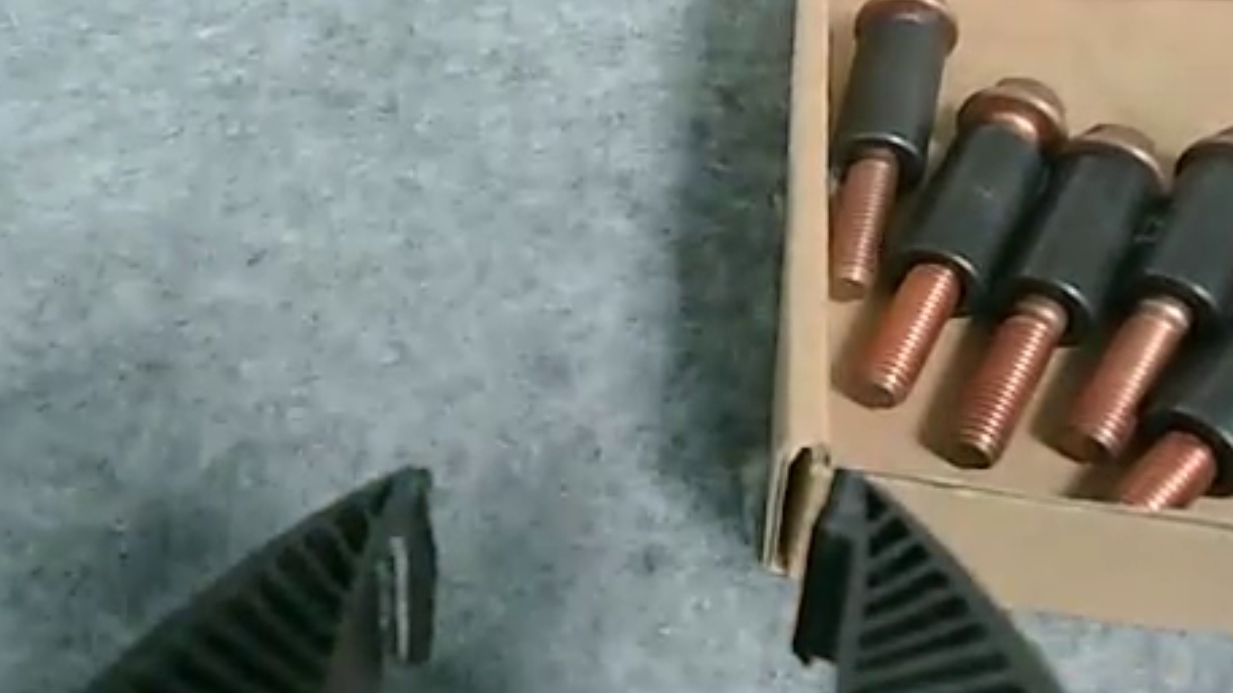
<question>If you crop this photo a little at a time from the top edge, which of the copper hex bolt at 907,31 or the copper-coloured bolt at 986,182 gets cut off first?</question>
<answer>The copper hex bolt.</answer>
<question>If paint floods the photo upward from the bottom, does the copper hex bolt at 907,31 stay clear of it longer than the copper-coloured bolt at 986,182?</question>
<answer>Yes.</answer>
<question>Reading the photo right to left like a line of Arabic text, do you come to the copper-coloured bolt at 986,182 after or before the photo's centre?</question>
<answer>Before.</answer>
